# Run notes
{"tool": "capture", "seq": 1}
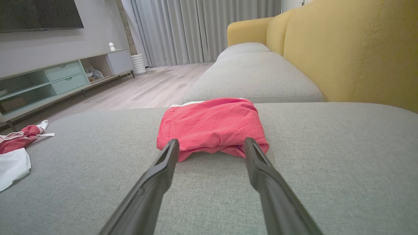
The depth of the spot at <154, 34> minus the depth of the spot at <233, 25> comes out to 0.96 m.
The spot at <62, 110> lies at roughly 1.81 m from the camera.
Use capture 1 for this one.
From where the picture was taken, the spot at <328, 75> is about 0.58 m away.
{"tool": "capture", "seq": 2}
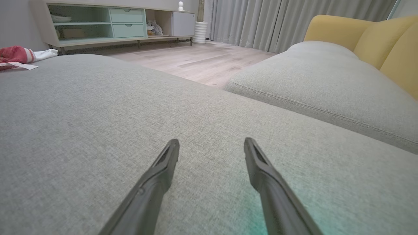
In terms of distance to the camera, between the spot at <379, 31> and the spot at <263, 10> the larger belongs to the spot at <263, 10>.
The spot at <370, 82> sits 0.47 m from the camera.
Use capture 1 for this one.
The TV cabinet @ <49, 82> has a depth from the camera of 1.64 m.
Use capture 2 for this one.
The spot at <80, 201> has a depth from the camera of 0.09 m.
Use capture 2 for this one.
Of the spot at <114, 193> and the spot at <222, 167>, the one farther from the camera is the spot at <222, 167>.
